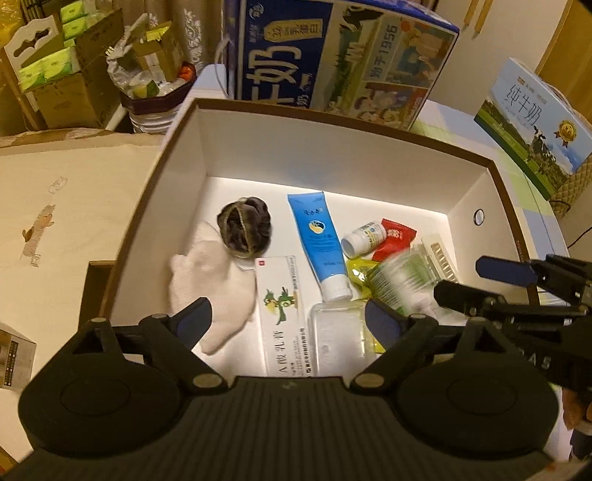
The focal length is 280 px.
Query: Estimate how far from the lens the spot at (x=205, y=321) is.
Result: 127 millimetres.
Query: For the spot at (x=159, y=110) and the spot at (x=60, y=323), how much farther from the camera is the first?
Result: 367 millimetres.
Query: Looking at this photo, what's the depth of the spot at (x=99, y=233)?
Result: 550 millimetres.
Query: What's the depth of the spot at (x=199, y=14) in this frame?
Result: 978 millimetres.
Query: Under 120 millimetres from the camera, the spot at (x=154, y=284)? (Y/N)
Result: N.
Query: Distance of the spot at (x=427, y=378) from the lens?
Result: 57 millimetres.
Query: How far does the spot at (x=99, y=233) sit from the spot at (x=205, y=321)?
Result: 607 millimetres.
